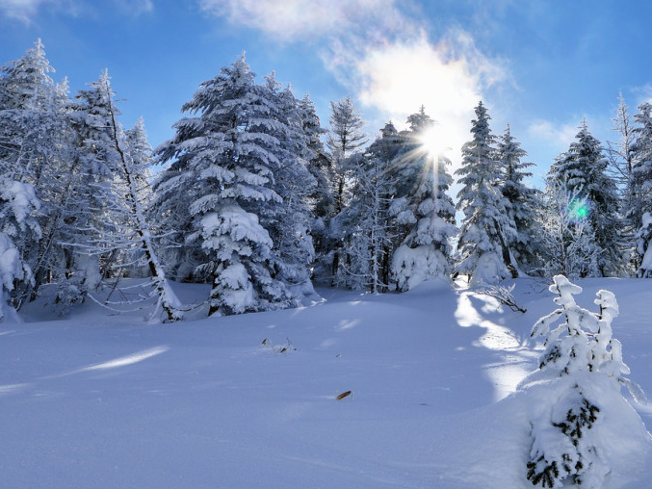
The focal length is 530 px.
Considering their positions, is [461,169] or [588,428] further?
[461,169]

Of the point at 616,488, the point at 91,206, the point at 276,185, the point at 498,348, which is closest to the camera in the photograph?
the point at 616,488

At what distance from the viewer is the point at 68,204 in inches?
1193

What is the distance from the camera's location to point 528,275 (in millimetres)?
29139

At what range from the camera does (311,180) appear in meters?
25.2

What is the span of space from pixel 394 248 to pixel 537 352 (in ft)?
65.7

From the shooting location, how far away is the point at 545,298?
23.4 metres

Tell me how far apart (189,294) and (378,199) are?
33.8 ft

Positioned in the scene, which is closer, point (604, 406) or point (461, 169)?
point (604, 406)

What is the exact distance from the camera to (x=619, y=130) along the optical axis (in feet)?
86.8

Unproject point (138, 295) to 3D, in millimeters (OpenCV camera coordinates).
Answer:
(-8544, 2121, 32234)

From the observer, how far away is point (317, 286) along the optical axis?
36.4 meters

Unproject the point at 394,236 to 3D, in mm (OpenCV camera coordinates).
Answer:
(4144, -460, 31423)

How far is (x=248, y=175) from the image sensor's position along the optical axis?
21.9 meters

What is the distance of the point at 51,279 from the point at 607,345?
112 feet

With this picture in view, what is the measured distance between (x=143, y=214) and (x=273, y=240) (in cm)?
556

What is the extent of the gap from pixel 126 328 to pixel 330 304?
618 cm

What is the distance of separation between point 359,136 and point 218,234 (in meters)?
19.1

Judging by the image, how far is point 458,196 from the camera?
28624 mm

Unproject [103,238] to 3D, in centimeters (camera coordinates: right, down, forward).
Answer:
(-680, -50, 2133)

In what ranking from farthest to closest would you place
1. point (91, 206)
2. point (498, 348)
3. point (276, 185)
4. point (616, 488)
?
point (91, 206)
point (276, 185)
point (498, 348)
point (616, 488)

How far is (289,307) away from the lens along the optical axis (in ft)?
74.2
